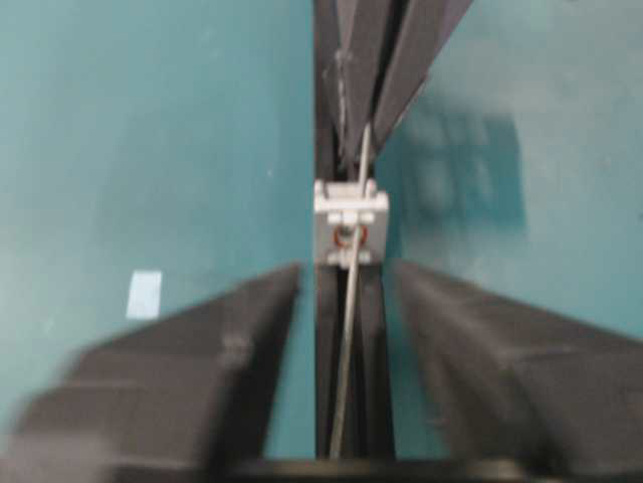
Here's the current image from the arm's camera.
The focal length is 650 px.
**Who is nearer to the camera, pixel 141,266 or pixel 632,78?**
Pixel 141,266.

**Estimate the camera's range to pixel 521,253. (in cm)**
23.4 centimetres or so.

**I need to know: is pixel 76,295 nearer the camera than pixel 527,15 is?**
Yes.

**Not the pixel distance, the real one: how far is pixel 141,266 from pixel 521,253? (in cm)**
approx 13.6 centimetres

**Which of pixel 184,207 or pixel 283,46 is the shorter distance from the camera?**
Pixel 184,207 is in front.

